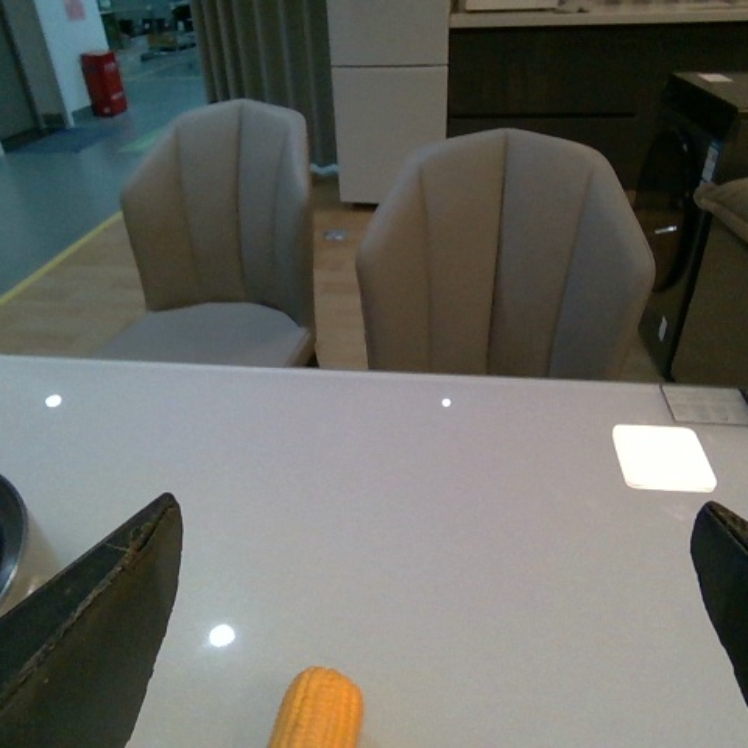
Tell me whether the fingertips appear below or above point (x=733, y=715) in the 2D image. Above.
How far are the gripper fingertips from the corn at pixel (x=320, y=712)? 334 millimeters.
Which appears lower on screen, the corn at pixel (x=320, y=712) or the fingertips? The corn at pixel (x=320, y=712).
